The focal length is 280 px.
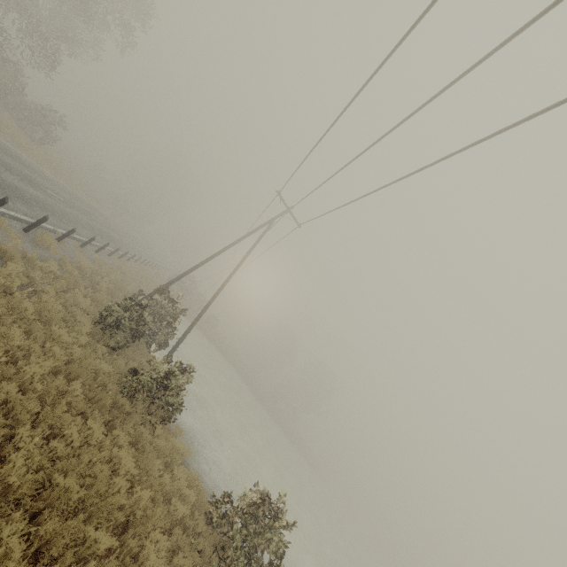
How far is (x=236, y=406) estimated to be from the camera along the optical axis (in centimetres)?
2772

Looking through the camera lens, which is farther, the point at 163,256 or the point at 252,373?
the point at 163,256

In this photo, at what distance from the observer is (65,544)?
14.9 ft

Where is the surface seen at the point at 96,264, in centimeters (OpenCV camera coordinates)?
(-1111, -113, 1681)

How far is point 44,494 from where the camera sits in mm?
4898

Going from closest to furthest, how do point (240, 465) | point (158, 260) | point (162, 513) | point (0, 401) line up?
1. point (0, 401)
2. point (162, 513)
3. point (240, 465)
4. point (158, 260)

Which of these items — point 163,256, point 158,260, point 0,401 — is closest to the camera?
point 0,401

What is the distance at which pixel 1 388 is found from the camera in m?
5.52

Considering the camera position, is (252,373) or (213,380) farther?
(252,373)

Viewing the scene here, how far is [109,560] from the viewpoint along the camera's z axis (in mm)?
5145

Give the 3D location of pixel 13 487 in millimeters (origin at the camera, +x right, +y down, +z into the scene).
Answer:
(-4289, 3247, 4508)

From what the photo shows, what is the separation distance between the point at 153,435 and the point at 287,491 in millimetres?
18349

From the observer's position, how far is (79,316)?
9.84m

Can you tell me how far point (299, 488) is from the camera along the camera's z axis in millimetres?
28016

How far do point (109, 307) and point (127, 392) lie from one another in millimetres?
3381

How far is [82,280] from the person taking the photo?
44.7 ft

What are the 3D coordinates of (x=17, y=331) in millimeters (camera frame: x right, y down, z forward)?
(-6460, 1172, 6879)

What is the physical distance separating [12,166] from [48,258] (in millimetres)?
8562

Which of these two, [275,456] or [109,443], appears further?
[275,456]
